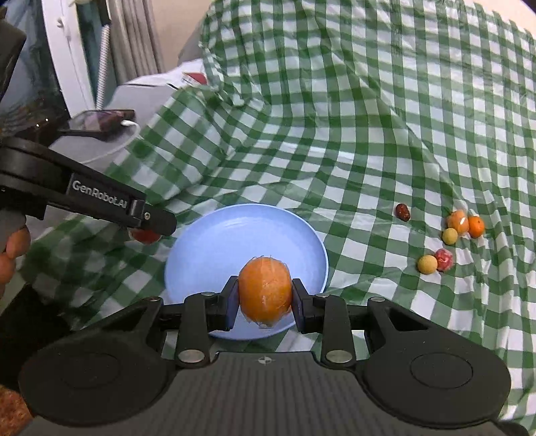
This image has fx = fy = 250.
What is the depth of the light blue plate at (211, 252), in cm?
31.6
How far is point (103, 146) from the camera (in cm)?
30.2
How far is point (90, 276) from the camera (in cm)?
26.6
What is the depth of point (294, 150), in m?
0.503
